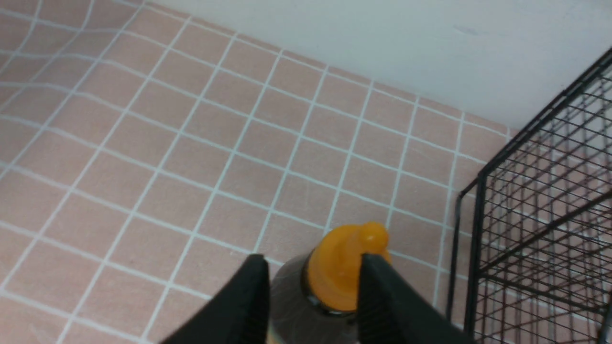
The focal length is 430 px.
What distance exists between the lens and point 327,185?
39.5cm

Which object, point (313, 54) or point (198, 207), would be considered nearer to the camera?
point (198, 207)

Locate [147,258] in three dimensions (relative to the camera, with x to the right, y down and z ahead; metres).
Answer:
(-0.123, 0.062, 0.330)

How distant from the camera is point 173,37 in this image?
45.2 centimetres

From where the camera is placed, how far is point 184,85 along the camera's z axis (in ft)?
1.388

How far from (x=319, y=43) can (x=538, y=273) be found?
0.986ft

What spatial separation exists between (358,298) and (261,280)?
0.102 feet

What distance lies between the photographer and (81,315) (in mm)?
301

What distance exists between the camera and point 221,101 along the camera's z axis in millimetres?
422

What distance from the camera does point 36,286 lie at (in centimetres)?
30.4

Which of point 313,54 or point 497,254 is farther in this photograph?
point 313,54

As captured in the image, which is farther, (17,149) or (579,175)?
(579,175)

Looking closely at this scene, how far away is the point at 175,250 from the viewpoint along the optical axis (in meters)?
0.338

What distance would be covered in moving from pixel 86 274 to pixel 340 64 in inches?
12.37

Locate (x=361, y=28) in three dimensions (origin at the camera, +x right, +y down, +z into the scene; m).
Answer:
(0.051, -0.143, 0.415)

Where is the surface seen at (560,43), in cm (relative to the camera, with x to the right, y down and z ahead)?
(20.7, -11.0, 35.5)

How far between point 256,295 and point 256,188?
0.291 metres

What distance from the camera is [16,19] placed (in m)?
0.421

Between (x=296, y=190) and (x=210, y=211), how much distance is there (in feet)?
0.253

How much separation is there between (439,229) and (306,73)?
21.0 centimetres

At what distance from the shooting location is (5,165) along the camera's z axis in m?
0.344
